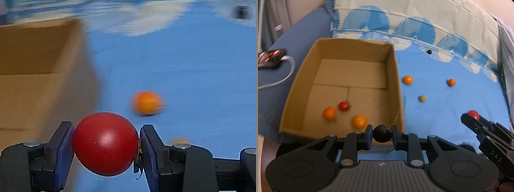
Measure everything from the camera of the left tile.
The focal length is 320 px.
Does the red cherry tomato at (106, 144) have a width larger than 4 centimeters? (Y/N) N
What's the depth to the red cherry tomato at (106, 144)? About 12.4 centimeters
